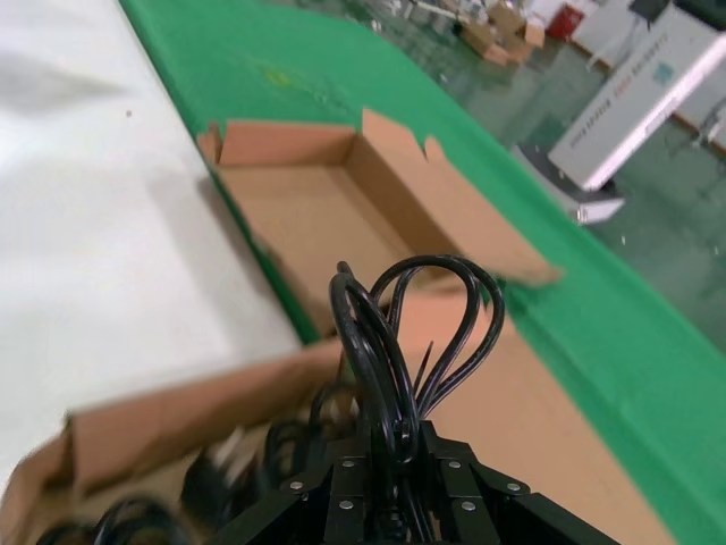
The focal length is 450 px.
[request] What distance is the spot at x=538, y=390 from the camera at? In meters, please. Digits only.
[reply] 0.435
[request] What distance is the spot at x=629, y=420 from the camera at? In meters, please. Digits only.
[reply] 0.470
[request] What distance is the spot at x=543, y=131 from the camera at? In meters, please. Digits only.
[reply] 3.650
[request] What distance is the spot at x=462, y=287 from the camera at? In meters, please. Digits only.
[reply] 0.436
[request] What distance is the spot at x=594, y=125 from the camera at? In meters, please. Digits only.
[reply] 2.231
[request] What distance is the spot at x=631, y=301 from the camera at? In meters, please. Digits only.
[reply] 0.648
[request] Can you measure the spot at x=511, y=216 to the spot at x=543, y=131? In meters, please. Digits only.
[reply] 3.394
